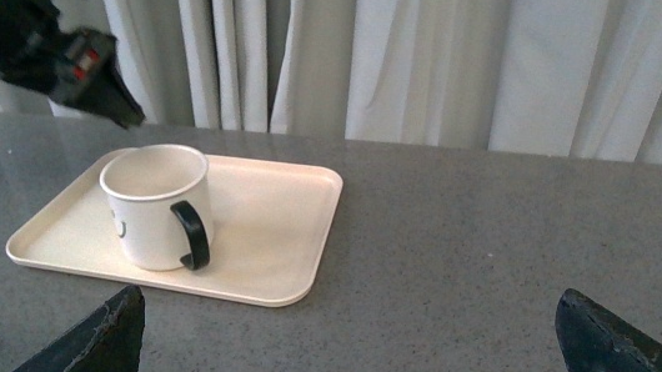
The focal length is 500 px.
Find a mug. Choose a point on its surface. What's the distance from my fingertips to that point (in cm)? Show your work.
Where the fingertips would meet: at (349, 302), depth ≈ 10.0 cm
Mug: at (177, 240), depth ≈ 44.6 cm
Forward = object depth - fingertip depth = 44.6 - 10.0 = 34.6 cm
Right of the fingertips ≈ -12.6 cm
Down from the fingertips ≈ 2.2 cm
Distance = √(forward² + right² + down²) = √(34.6² + (-12.6)² + 2.2²) = 36.9 cm
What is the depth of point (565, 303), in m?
0.098
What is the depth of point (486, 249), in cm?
49.0
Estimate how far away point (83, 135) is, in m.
0.725
